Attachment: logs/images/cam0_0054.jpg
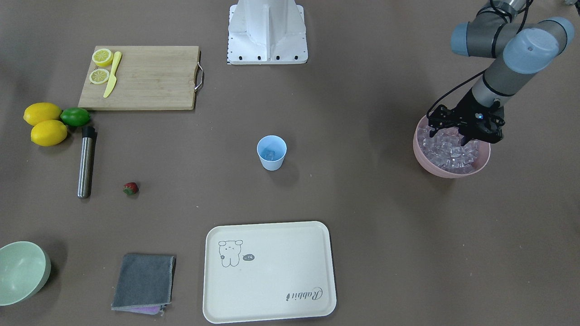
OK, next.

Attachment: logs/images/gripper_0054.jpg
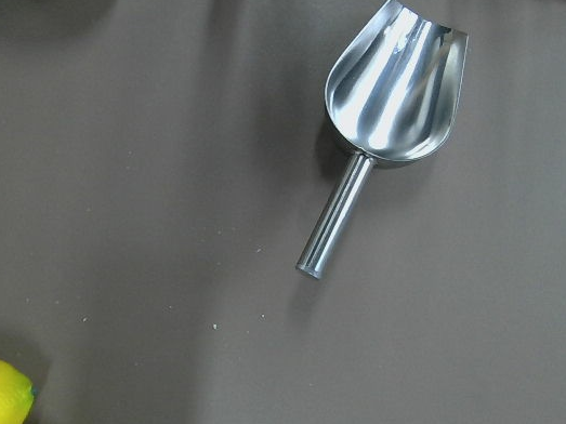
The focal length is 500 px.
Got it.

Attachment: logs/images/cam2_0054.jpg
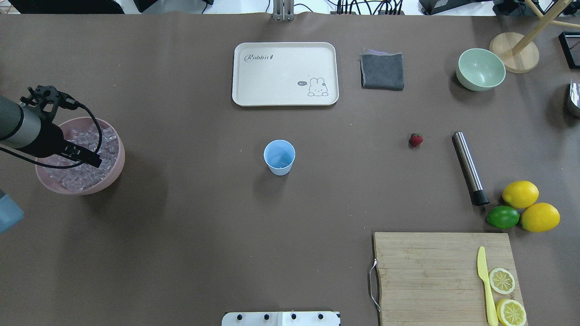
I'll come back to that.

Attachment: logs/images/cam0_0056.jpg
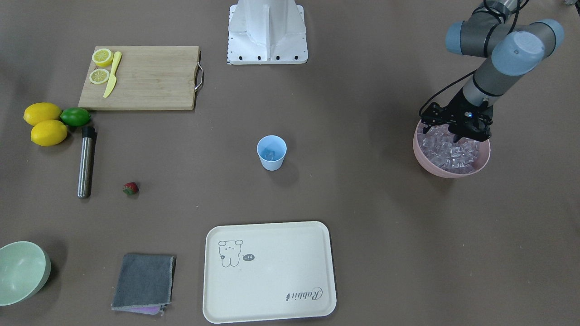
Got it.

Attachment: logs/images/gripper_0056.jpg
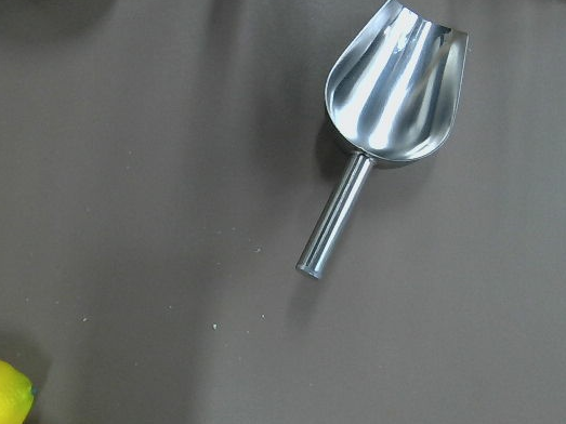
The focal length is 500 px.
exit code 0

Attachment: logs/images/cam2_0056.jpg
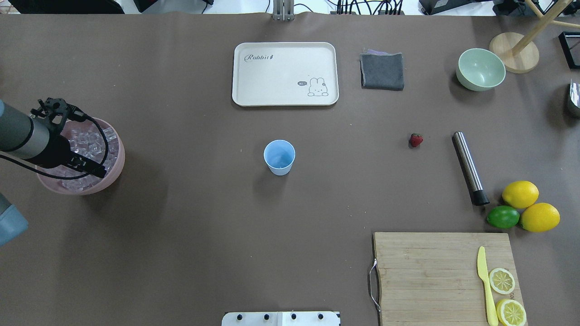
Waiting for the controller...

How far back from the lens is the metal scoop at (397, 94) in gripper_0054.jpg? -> 0.385 m
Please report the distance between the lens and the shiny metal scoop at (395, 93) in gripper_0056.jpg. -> 0.384 m
